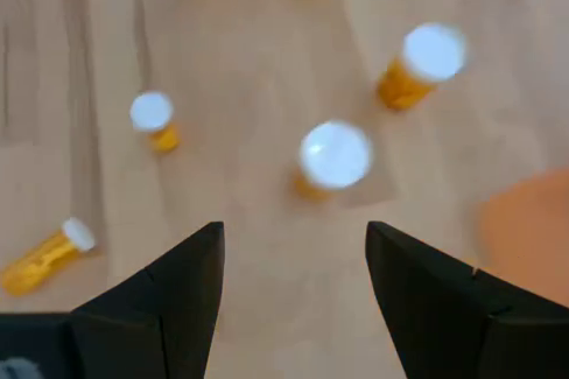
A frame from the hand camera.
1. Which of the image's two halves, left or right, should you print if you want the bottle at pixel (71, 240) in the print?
Left.
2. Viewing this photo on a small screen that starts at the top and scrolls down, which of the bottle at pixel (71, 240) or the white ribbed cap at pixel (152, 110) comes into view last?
The bottle.
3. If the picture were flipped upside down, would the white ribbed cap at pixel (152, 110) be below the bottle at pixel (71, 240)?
Yes.
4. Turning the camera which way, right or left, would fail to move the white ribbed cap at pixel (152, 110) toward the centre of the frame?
Right.
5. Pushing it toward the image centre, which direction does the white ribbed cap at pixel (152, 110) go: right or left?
Right.
